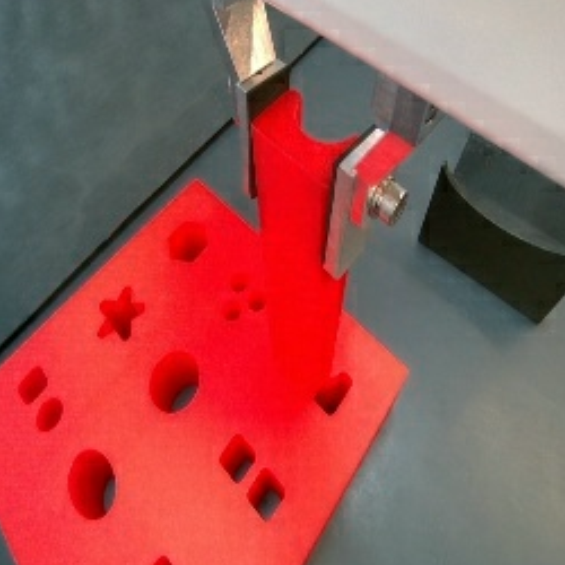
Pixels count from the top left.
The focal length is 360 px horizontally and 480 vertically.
* **bar position in the image:** <297, 276>
* **distance the point at <387, 310> to the point at <398, 281>:** 28 mm
